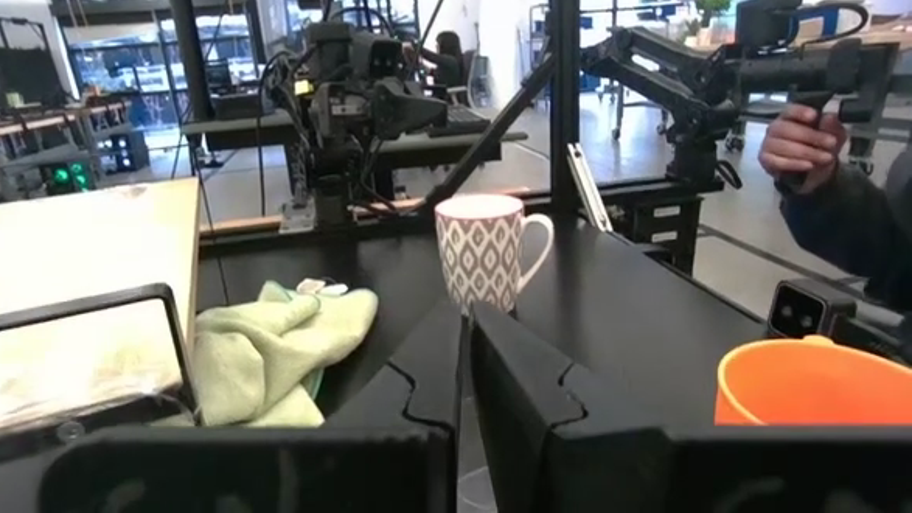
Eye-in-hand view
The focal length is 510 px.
**Question:** Within the camera frame, is the cup at (482, 219) situated up or down from the orange mug at (810, 381)?
**Answer:** Up.

**Question:** Left or right: which lateral move takes the gripper toward the orange mug at (810, 381)?
**Answer:** Right.

**Question:** Horizontal position check: is the orange mug at (810, 381) right or left of the cup at (482, 219) in the image?
**Answer:** Right.

**Question:** Against the cup at (482, 219), is the orange mug at (810, 381) nearer to or farther from the camera? Reply closer or farther.
**Answer:** Closer.

